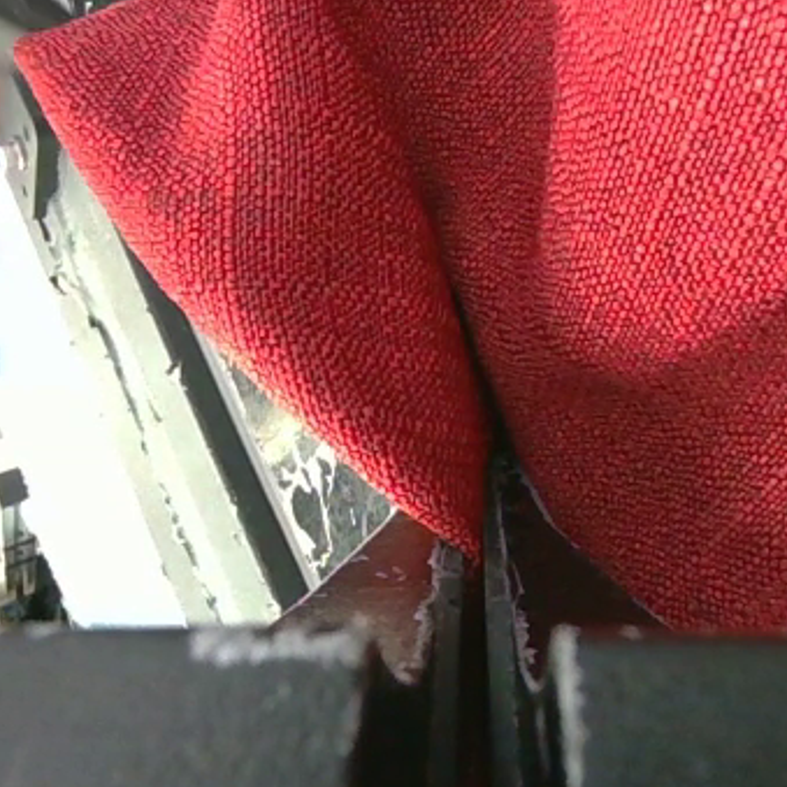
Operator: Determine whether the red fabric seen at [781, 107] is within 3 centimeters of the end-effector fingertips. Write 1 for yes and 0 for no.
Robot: 0
